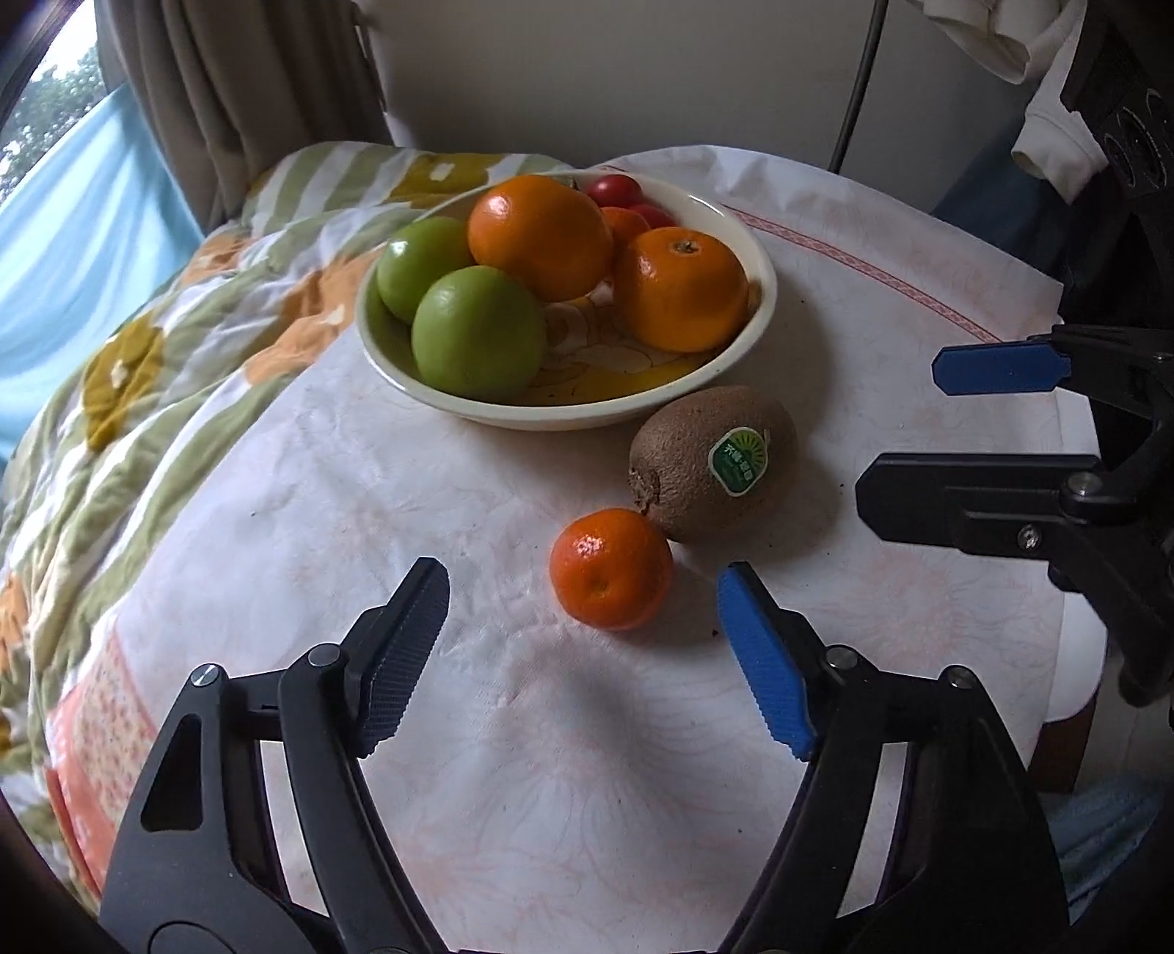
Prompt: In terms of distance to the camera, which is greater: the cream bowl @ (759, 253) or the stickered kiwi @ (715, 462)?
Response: cream bowl

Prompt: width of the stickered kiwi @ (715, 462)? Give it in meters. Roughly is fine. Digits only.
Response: 0.04

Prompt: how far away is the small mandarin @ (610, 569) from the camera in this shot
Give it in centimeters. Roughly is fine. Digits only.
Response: 12

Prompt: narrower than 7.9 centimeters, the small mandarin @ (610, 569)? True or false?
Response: True.

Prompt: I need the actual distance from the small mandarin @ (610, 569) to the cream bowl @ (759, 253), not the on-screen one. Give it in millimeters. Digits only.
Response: 165

